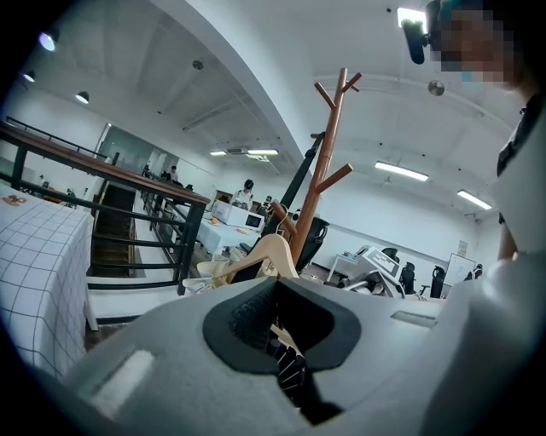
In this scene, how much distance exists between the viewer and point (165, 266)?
754 millimetres

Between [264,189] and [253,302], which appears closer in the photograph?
[253,302]

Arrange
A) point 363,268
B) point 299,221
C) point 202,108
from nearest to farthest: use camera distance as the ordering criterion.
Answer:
point 363,268
point 299,221
point 202,108

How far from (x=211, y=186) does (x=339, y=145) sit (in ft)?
18.663

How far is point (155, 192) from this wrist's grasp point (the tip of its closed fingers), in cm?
92.0

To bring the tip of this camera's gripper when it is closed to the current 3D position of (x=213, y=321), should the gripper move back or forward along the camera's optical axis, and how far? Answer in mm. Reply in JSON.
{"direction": "back", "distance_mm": 61}

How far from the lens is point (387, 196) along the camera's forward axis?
121.99 inches

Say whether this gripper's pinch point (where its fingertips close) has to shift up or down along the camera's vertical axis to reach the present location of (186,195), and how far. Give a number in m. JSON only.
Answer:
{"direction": "up", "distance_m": 0.195}

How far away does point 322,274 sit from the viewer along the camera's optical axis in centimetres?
311.4

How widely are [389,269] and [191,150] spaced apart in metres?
6.623

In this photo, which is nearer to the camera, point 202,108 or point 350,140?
point 350,140

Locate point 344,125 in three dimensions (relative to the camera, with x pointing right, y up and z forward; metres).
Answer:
(1.482, 1.944, 2.247)

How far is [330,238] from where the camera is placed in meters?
3.675

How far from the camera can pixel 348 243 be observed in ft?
11.276

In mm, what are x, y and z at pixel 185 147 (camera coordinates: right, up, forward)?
(-3806, 2893, 4456)

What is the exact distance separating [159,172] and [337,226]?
683.6cm

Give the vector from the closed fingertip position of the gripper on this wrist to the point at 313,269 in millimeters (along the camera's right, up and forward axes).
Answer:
(1055, -1452, 3245)

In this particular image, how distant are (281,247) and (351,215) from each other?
4000 mm

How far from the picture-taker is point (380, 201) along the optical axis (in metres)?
3.180

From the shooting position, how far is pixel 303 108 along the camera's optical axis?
1618mm

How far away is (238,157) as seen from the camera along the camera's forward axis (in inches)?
203.21

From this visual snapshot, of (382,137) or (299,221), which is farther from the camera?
(382,137)

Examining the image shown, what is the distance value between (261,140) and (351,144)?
2807 mm

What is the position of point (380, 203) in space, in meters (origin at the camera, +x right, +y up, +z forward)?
(3.083, 0.344, 3.183)

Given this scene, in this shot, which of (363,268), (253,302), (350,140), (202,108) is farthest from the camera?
(202,108)

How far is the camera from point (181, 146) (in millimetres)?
4302

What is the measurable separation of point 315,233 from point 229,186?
5471mm
